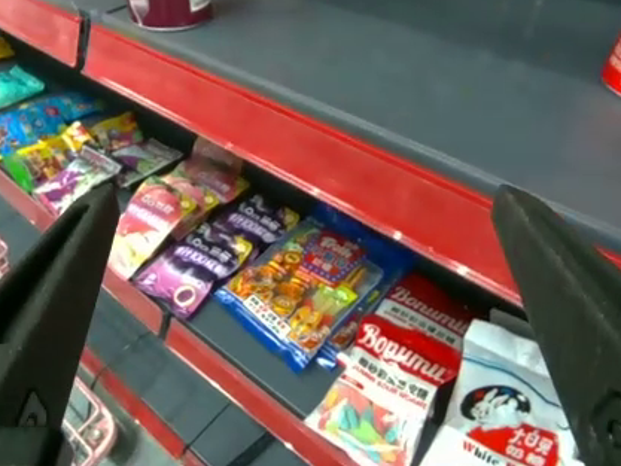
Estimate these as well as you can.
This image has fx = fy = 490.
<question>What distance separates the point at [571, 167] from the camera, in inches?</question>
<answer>9.9 in</answer>
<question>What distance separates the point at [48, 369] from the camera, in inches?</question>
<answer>3.3 in</answer>
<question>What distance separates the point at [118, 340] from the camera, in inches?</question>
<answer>42.7 in</answer>
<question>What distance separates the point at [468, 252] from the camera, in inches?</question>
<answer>9.4 in</answer>
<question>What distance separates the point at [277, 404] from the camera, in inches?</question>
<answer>23.2 in</answer>
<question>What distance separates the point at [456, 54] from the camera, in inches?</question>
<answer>13.4 in</answer>
